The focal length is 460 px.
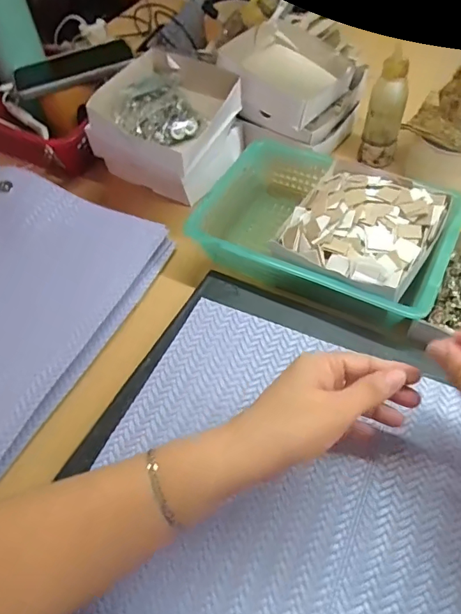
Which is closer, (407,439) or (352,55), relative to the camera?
(407,439)

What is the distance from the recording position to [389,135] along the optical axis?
0.545 metres

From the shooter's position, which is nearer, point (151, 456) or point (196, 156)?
point (151, 456)

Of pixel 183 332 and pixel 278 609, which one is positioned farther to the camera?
pixel 183 332

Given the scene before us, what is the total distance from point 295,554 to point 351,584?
0.040m

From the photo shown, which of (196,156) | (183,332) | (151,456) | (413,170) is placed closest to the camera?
(151,456)

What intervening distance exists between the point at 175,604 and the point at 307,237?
0.319 m

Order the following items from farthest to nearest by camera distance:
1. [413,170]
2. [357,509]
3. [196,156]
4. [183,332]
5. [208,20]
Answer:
1. [208,20]
2. [413,170]
3. [196,156]
4. [183,332]
5. [357,509]

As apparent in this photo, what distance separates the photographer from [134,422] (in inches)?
15.13

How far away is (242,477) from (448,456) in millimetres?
179

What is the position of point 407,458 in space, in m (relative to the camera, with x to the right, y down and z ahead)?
(0.136, 0.117, 0.355)

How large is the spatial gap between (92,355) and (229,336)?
0.134m

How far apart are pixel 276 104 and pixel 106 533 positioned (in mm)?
491

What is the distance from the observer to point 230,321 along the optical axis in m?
0.440

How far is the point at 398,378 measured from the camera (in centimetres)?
30.8

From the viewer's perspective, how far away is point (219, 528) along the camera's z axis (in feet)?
1.095

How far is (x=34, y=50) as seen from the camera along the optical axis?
625 millimetres

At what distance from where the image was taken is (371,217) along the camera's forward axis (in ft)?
1.452

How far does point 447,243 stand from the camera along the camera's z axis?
432 millimetres

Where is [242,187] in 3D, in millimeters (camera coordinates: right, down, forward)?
(14, -138, 535)

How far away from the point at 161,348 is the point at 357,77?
1.384 feet

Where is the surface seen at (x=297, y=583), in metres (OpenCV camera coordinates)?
(0.045, 0.188, 0.313)

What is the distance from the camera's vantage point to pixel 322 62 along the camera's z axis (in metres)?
0.587
